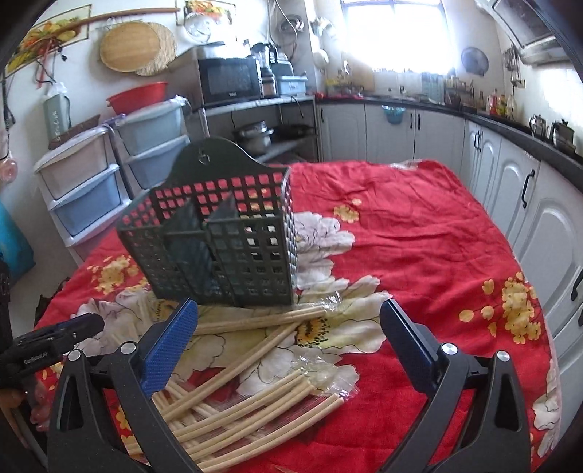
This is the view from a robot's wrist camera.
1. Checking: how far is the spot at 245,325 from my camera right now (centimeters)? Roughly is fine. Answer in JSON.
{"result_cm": 19}
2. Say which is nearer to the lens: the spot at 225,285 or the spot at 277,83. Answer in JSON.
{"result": "spot at 225,285"}
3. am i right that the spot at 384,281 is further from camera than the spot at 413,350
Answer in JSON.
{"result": true}
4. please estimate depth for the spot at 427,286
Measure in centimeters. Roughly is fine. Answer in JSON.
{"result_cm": 20}
